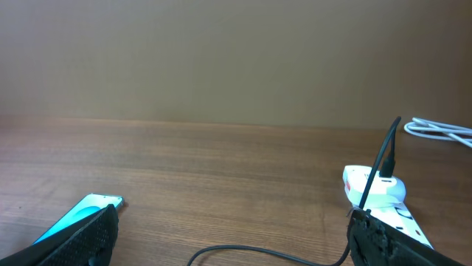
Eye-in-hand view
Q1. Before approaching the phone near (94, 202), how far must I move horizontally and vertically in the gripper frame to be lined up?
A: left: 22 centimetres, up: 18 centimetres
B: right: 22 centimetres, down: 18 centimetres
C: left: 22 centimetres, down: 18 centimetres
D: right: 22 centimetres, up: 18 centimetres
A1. C

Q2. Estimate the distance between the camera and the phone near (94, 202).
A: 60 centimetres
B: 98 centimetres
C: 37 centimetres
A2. C

